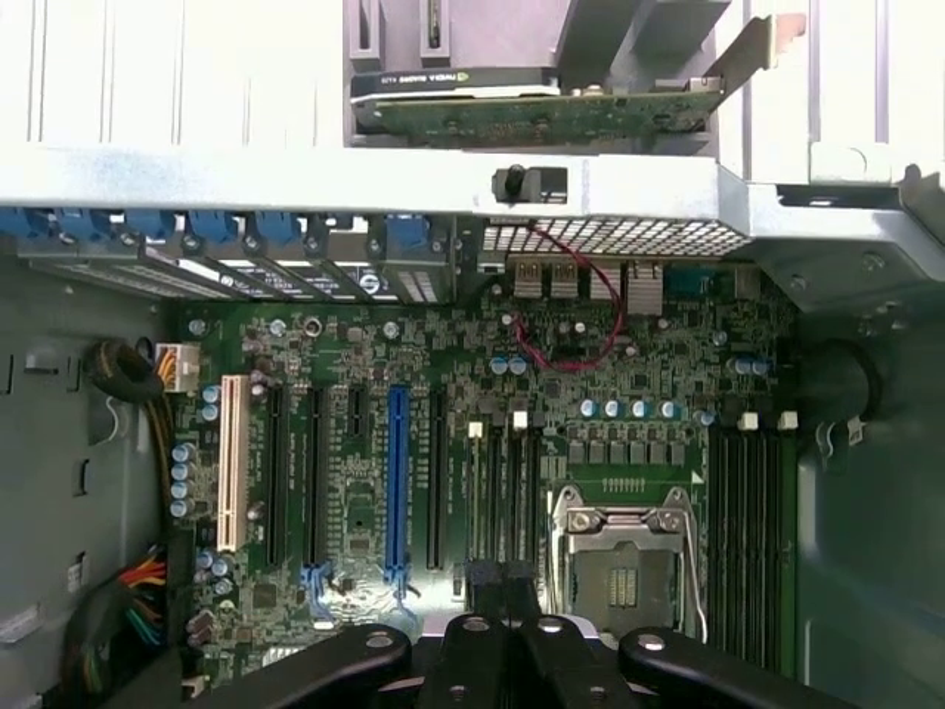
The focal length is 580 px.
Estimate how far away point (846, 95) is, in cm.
32.4
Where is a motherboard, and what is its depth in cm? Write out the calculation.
Location: (369, 449)
Edges: (175, 480), (790, 467)
Span in pixels = sqrt((790 - 175)**2 + (480 - 467)**2) = 615 px
Physical span ~ 31.8 cm
Depth = focal length * physical span / span in pixels = 580 * 31.8 / 615 = 30.0 cm
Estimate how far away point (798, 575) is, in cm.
30.2
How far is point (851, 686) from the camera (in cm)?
26.1
